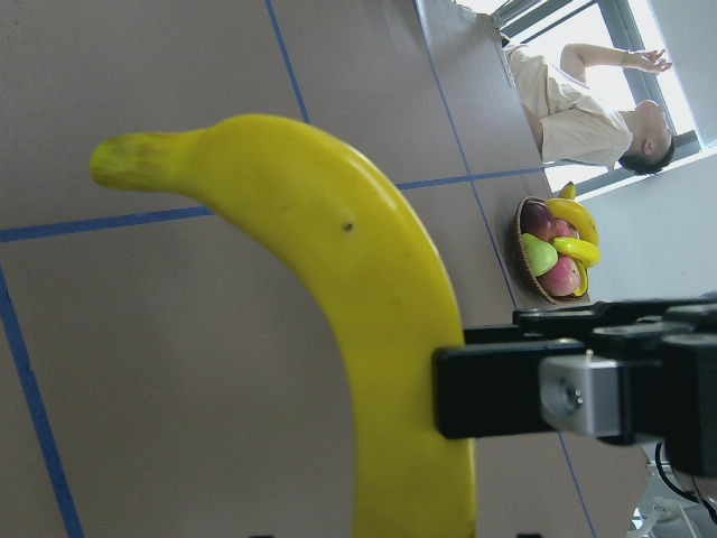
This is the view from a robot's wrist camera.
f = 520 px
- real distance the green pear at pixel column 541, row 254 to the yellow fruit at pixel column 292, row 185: 930 mm
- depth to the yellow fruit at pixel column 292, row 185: 133 mm
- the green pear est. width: 52 mm
